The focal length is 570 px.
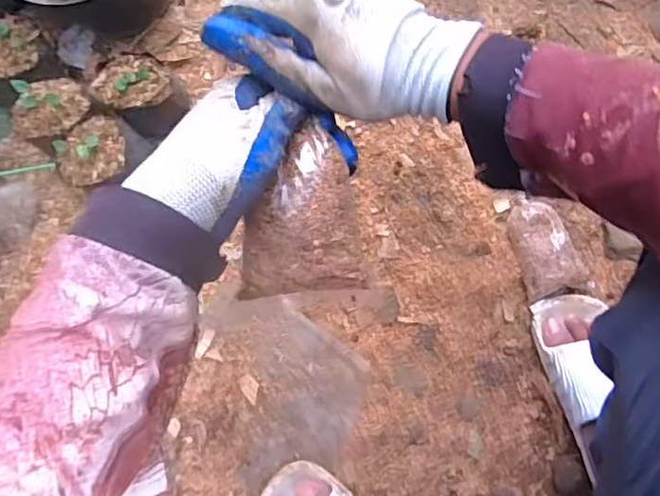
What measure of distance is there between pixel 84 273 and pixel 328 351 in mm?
468

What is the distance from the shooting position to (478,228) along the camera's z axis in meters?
0.736

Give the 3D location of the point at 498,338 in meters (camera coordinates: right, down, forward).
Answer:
(0.215, 0.112, 0.713)

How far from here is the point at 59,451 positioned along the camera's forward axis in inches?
10.02

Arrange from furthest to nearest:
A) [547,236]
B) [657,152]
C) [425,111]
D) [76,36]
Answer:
[76,36] > [547,236] > [425,111] > [657,152]

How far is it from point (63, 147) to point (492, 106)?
0.595 m

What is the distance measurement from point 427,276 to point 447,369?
114 millimetres

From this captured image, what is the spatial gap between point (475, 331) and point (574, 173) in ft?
1.475

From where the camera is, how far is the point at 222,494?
707 millimetres

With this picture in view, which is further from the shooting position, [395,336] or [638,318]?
[395,336]

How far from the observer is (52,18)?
2.937 ft

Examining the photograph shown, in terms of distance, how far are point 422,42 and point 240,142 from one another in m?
0.120

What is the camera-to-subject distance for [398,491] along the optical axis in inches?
26.71

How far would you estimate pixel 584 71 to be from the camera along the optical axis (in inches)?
10.73

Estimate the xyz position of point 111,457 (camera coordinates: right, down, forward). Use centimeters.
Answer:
(-8.6, 8.3, 27.0)

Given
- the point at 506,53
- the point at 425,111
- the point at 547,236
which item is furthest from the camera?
the point at 547,236

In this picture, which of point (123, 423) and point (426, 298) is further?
point (426, 298)

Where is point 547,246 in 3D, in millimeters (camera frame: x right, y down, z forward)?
(276, -2, 690)

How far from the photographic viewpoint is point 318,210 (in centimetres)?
34.3

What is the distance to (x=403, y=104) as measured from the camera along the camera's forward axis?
327mm

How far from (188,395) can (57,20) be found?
1.929ft

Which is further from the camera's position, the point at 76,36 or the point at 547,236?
the point at 76,36

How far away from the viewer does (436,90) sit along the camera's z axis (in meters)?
0.313
